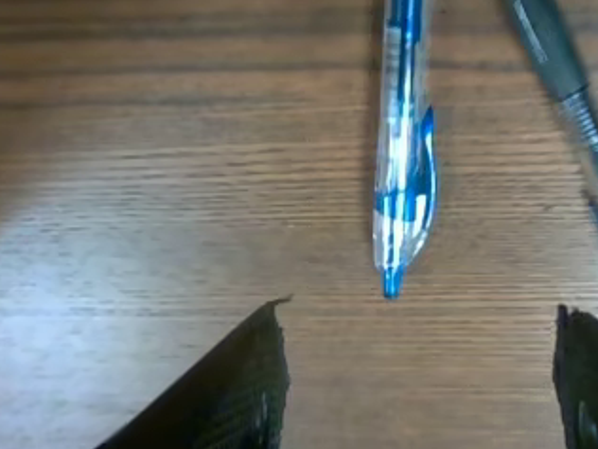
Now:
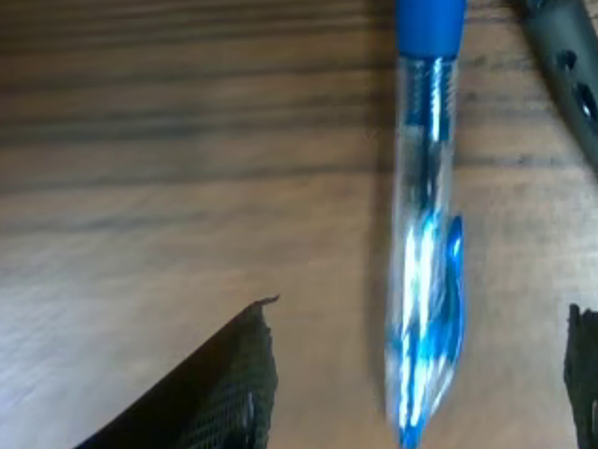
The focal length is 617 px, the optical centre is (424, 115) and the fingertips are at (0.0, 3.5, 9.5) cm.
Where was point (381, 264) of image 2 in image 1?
[373, 144]
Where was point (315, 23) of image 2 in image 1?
out of view
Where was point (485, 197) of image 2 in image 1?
[452, 95]
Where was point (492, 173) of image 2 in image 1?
[459, 75]
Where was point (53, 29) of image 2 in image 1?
out of view
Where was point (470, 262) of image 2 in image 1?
[441, 147]
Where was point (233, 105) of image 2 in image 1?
[267, 13]
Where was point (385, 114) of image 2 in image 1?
[376, 25]
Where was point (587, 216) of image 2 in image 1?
[535, 115]
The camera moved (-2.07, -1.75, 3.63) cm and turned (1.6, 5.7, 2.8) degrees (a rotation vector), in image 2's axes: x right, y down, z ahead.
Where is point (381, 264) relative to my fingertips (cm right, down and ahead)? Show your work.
In image 1: (373, 144)
Lens distortion: small
Corrected for the turn = (373, 144) rotated by (-1.6, -5.7, -2.8) degrees = (312, 166)
Disparity in y = 166 - 264 = -98 px
Pixels from centre = 166 - 115 = 51 px
Depth = (focal length * move down - pixels from centre * move ahead) / disparity = (617 * (-1.75) - 51 * 3.63) / (-98) = (-1079.75 - 185.13) / (-98) = -1264.88 / (-98) = 12.9 cm
Right of the camera = (x - centre x) * depth / focal length = (381 - 424) * 12.9 / 617 = -0.9 cm
Down from the camera = (y - centre y) * depth / focal length = (264 - 115) * 12.9 / 617 = 3.1 cm
From the fingertips = (right, down, depth) - fingertips = (-0.9, 3.1, 12.9) - (0.0, 3.5, 9.5) = (-0.9, -0.4, 3.4) cm
Between the fingers? no
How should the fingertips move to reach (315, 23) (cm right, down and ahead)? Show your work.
In image 1: out of view, so can't triangulate
Depth: about 11.2 cm
Right of the camera = (x - centre x) * depth / focal length = (315 - 424) * 11.2 / 617 = -2.0 cm
Down from the camera = (y - centre y) * depth / focal length = (23 - 115) * 11.2 / 617 = -1.7 cm
From the fingertips = (right, down, depth) - fingertips = (-2.0, -1.7, 11.2) - (0.0, 3.5, 9.5) = (-2.0, -5.2, 1.7) cm
Between the fingers? no
